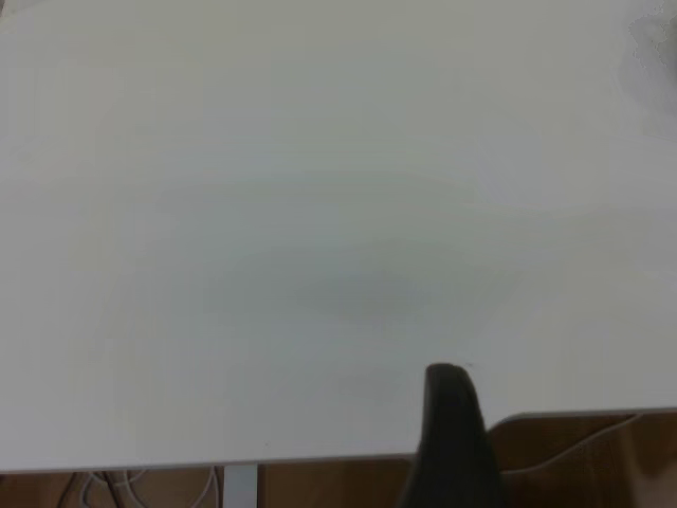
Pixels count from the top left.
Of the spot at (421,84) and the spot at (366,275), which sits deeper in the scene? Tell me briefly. It's the spot at (421,84).
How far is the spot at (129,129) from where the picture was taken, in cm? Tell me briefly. Estimated at 53.8 cm.
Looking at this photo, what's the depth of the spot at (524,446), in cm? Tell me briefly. It's 109.5 cm away.
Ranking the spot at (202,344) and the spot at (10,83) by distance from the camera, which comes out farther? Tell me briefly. I think the spot at (10,83).
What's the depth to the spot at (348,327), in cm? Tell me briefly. The camera is 46.1 cm from the spot at (348,327).
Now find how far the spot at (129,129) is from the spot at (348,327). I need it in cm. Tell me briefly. They're about 25.1 cm apart.
